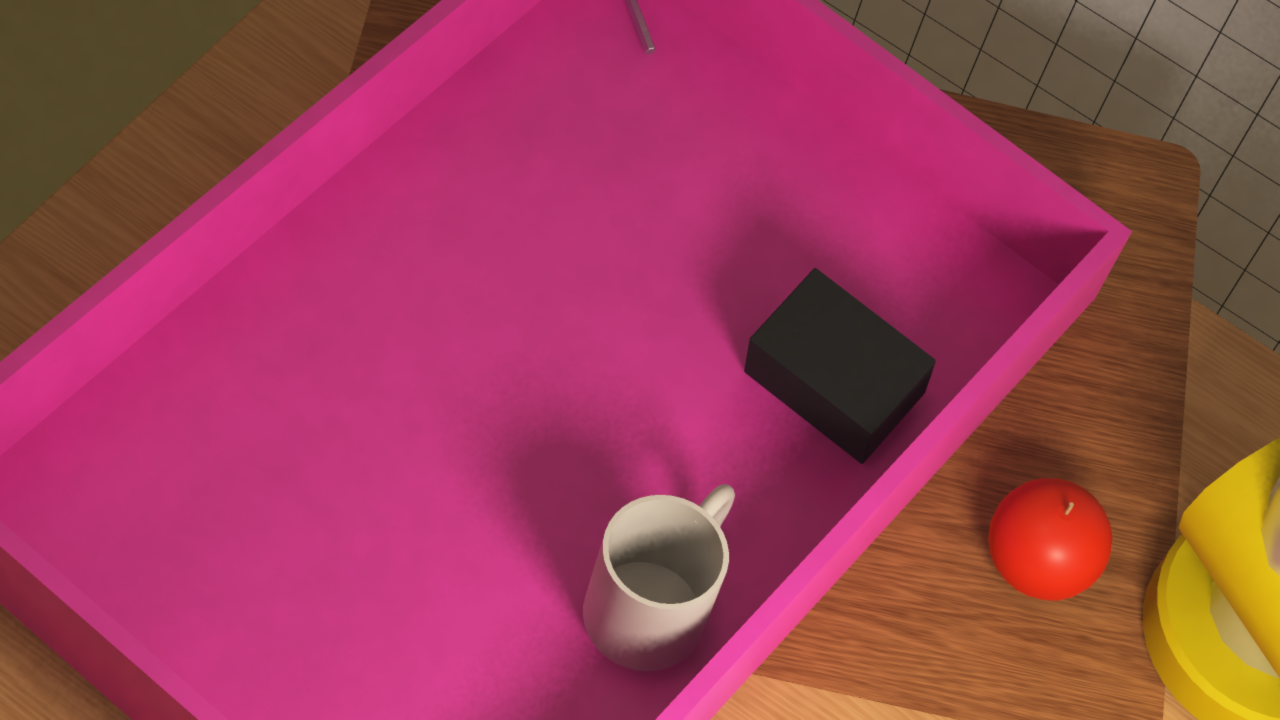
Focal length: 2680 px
In this image, point <165, 51> is behind point <950, 119> by roughly 3.5 ft.
In this image, point <969, 87> is behind point <618, 194> by roughly 1.3 ft.
The Euclidean distance from the box at <838, 365> to the mug at <658, 569> measures 0.5 ft.
